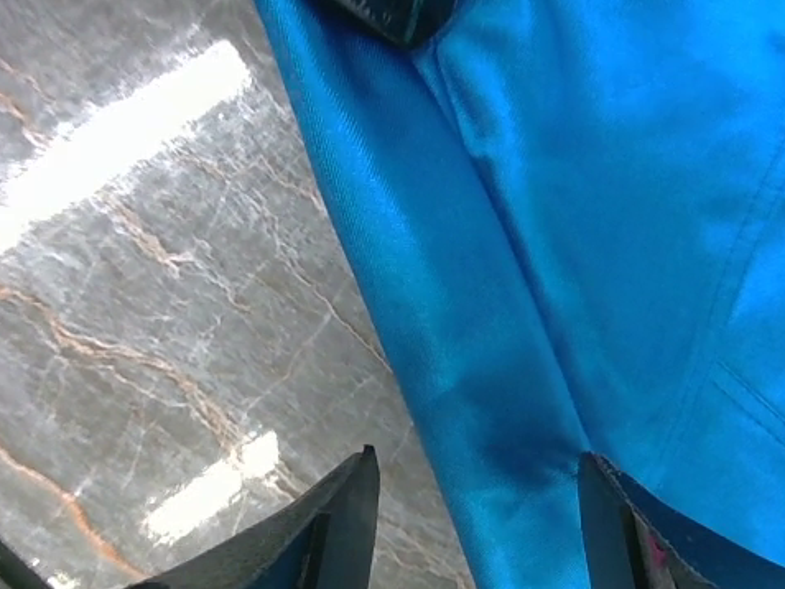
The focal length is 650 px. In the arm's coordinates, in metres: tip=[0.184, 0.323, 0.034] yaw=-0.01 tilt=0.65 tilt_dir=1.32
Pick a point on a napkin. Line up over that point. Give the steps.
Napkin: pixel (506, 412)
Spot straight below the gripper: (476, 466)
Gap right in the picture ≈ 0.008 m
Gap up in the picture ≈ 0.013 m
Picture right, in the arm's axes = (cos(yaw), sin(yaw)) = (cos(-0.01), sin(-0.01)) = (1.000, -0.010)
Picture up, in the arm's axes = (-sin(yaw), cos(yaw)) = (0.010, 1.000)
Move = gap right * picture right + gap up * picture up = 0.008 * (1.000, -0.010) + 0.013 * (0.010, 1.000) = (0.008, 0.013) m
Target = tip + move = (0.184, 0.323) + (0.008, 0.013) = (0.192, 0.336) m
Length of the move = sqrt(0.008^2 + 0.013^2) = 0.015 m
Lined up before moving (within 0.02 m)? 0.015 < 0.02, so yes
